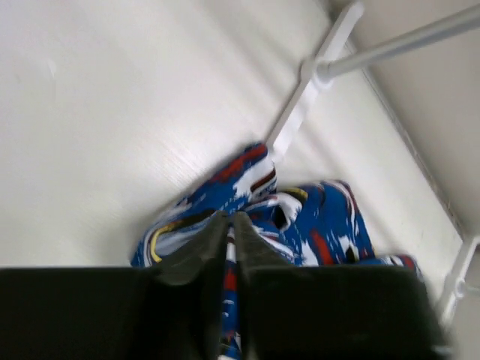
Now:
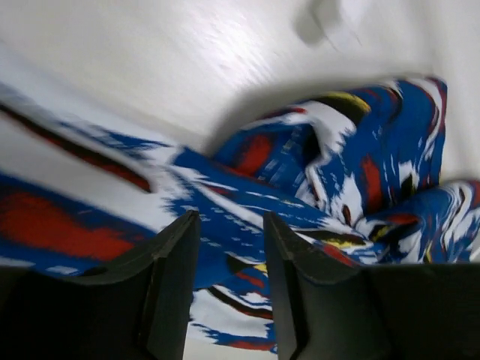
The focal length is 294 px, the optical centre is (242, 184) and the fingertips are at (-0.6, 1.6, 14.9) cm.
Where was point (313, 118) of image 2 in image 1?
[281, 201]
